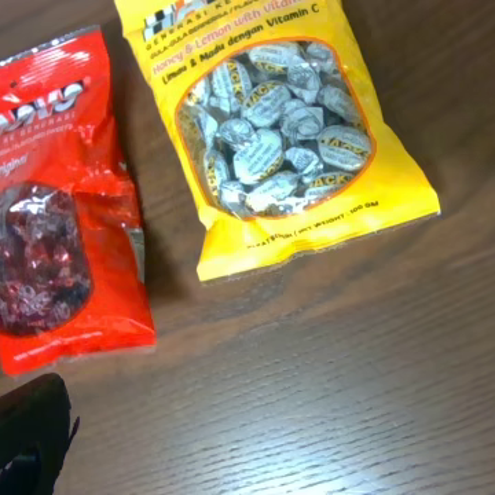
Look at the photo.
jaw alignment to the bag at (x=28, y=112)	Left by 14 cm, up by 4 cm.
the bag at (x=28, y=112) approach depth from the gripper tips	18 cm.
